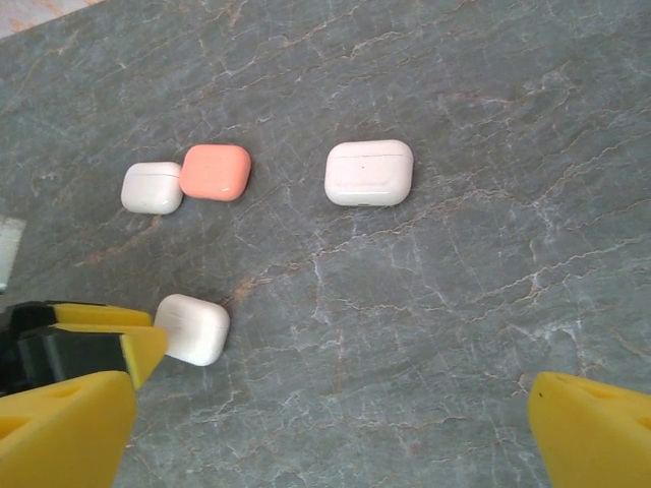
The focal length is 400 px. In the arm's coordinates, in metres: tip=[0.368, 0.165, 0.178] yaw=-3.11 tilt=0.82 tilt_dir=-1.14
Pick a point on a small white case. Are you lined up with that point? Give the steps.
Small white case: pixel (369, 172)
Spot straight below the gripper: (433, 369)
Gap right in the picture ≈ -0.029 m
Gap up in the picture ≈ 0.124 m
Picture right, in the arm's axes = (cos(yaw), sin(yaw)) = (cos(-3.11), sin(-3.11)) = (-1.000, -0.032)
Picture up, in the arm's axes = (-sin(yaw), cos(yaw)) = (0.032, -1.000)
Move = gap right × picture right + gap up × picture up = -0.029 × (-1.000, -0.032) + 0.124 × (0.032, -1.000) = (0.033, -0.123) m
Target = tip + move = (0.368, 0.165) + (0.033, -0.123) = (0.401, 0.042) m
Distance to move = √(0.033² + (-0.123)²) = 0.127 m
Lined up (within 0.02 m)? 0.127 ≥ 0.02, so no
